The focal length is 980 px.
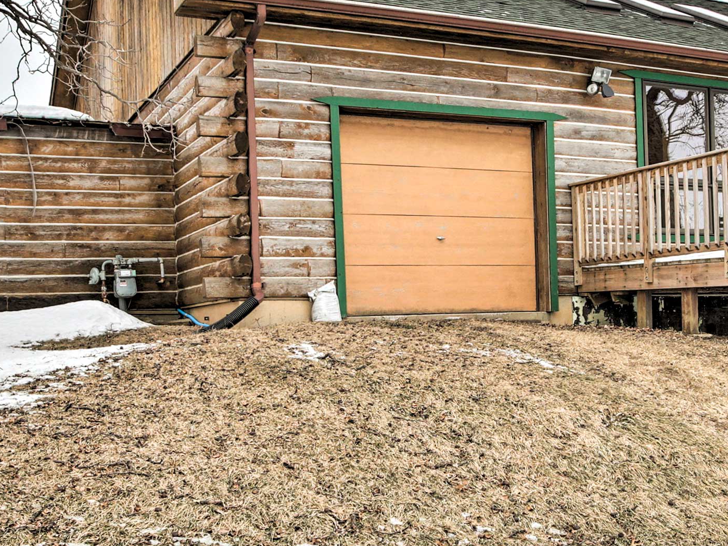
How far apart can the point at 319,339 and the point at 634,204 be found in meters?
4.25

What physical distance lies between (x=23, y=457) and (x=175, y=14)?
18.7ft

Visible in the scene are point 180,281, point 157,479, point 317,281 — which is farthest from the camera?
point 180,281

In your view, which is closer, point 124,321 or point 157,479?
point 157,479

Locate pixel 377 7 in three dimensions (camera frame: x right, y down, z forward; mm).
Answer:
(173, -2487, 9429)

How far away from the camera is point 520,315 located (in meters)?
10.4

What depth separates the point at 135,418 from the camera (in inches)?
215

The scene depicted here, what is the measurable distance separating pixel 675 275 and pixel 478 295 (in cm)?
217

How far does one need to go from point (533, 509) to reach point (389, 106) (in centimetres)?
617

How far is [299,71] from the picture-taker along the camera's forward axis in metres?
9.67

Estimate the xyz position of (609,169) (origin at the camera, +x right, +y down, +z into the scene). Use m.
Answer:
(2.79, -1.18, 10.81)

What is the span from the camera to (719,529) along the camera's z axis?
4310 millimetres

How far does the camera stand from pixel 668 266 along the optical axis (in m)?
9.24

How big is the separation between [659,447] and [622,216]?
5137mm

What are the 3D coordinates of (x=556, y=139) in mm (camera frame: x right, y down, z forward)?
(2123, -1471, 10604)

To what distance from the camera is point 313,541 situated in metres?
4.00

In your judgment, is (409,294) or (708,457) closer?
(708,457)

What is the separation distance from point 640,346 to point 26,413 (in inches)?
183

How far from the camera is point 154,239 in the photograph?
1161 cm

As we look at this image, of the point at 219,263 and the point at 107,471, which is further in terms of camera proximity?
the point at 219,263

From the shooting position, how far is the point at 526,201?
34.8ft

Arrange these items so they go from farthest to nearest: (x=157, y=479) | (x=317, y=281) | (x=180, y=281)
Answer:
(x=180, y=281) > (x=317, y=281) > (x=157, y=479)

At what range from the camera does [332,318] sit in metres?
9.47
